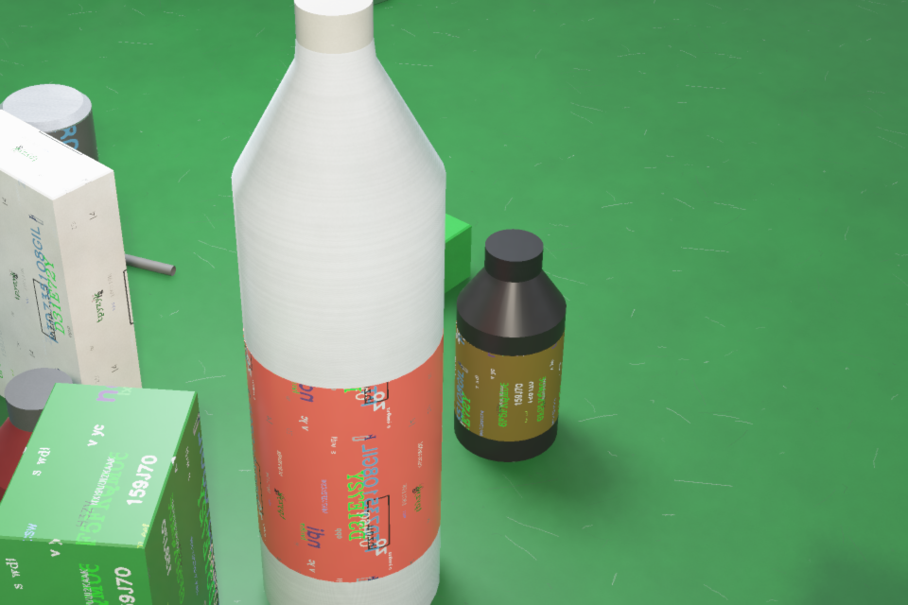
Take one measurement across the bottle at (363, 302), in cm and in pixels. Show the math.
Physical size ≈ 8.5 cm
Endpoints: (241, 302), (443, 302)
Size in pixels = 443 - 241 = 202 px
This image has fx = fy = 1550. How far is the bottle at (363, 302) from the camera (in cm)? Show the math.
Depth = focal length · physical size / size in pixels = 1550 · 8.5 / 202 = 65.2 cm
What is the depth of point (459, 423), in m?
0.85
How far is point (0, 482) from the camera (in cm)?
69.8
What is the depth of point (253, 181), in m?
0.61
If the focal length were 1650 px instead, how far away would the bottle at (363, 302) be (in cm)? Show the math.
Depth = focal length · physical size / size in pixels = 1650 · 8.5 / 202 = 69.4 cm
